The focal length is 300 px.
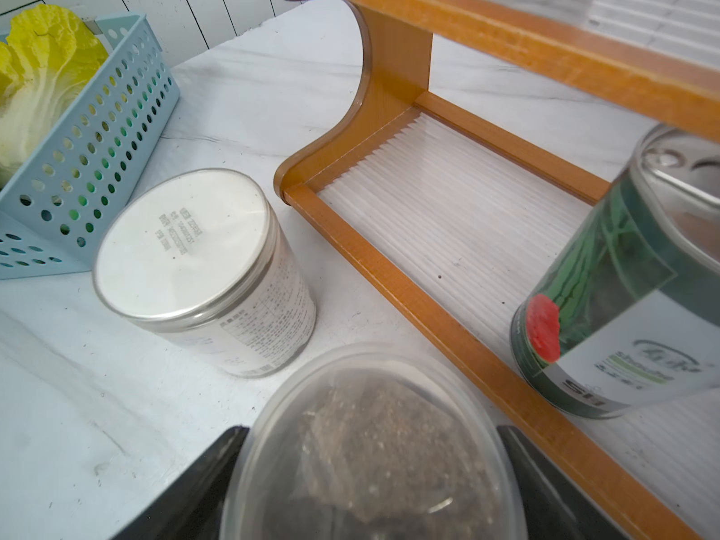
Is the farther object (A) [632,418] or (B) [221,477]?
(A) [632,418]

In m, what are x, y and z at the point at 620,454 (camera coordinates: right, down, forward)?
(0.145, 0.096, 0.161)

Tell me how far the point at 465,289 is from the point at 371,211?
4.24 inches

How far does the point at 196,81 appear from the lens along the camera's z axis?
0.445m

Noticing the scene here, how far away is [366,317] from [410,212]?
4.06 inches

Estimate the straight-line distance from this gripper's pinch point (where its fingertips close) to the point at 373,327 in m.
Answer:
0.127

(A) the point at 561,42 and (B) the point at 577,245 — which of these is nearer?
(A) the point at 561,42

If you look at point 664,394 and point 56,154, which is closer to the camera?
point 664,394

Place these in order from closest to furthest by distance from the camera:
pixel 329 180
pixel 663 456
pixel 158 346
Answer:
pixel 663 456, pixel 158 346, pixel 329 180

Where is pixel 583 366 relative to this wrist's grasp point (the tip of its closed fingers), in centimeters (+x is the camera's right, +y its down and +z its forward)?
(9.5, -1.1, 3.5)

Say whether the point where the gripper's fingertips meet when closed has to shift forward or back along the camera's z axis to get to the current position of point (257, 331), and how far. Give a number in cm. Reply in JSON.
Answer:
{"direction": "forward", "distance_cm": 7.1}

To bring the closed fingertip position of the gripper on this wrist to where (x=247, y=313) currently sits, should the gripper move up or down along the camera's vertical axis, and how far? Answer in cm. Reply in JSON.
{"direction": "up", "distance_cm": 3.1}

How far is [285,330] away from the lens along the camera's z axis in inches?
7.36

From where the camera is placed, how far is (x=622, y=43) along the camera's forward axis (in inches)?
3.33

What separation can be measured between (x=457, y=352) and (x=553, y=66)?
5.59 inches

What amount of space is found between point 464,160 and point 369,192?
100mm

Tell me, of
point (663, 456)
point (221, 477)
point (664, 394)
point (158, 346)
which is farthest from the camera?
point (158, 346)

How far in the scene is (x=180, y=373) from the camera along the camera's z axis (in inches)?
8.71

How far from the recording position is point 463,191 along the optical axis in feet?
0.906

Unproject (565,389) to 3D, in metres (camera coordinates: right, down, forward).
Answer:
(0.106, 0.057, 0.150)

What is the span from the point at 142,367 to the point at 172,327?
12.4 cm

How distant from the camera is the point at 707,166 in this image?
0.083m

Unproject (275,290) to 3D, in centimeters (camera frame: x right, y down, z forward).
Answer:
(-4.4, 1.0, 16.1)

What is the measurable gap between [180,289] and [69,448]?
0.164 m

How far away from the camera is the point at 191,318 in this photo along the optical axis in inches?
5.31

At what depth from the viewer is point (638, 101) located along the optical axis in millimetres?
80

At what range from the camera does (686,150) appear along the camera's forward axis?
0.285 ft
